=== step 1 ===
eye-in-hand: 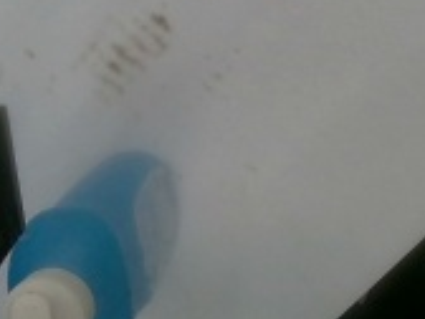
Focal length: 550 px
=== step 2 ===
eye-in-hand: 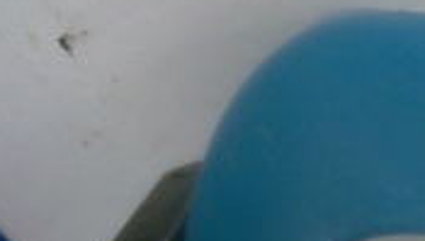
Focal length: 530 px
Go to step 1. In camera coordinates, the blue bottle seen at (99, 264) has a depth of 235 millimeters.
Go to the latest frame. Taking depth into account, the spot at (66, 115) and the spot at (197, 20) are 72 millimeters apart.
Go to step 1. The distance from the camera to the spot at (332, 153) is 385 millimeters.
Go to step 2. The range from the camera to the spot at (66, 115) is 246 millimeters.
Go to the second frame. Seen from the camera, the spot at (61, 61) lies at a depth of 243 millimeters.
